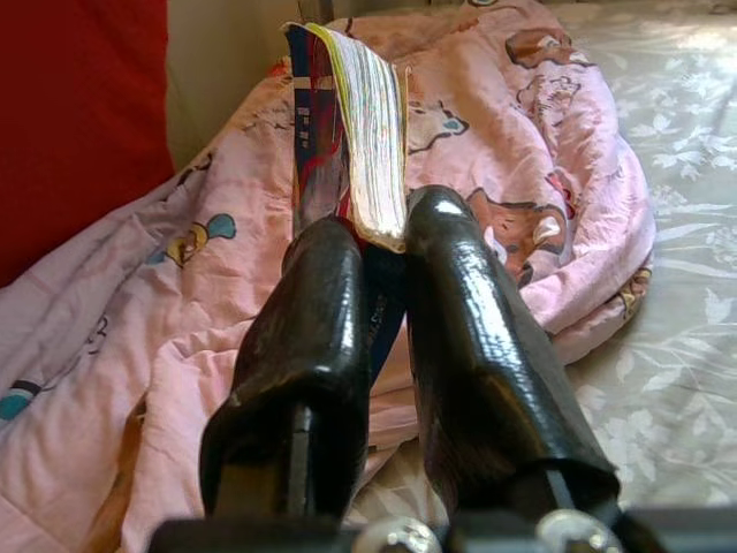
> Can you tell if the spot at column 605, row 32 is closer to the camera than the spot at column 693, row 196?
No.
> Depth to the spot at column 153, row 263, please. Give it in centimeters.
Somewhere near 61.1 cm.
> What's the camera's distance to the spot at column 609, row 199, in centimeters?
About 54.8 cm from the camera.
> which is deeper the spot at column 428, row 157 or the spot at column 158, row 516
The spot at column 428, row 157 is the farther one.
> How far is the spot at column 605, row 32 located from the spot at column 153, row 263, in centimeters?
They're about 101.1 cm apart.
> What's the z-distance of the spot at column 54, row 338 from the camera, in centimeters?
52.2 cm.
> how far between the spot at column 693, row 196 and the spot at column 158, row 516
Give it in centimeters.
approx 70.5 cm
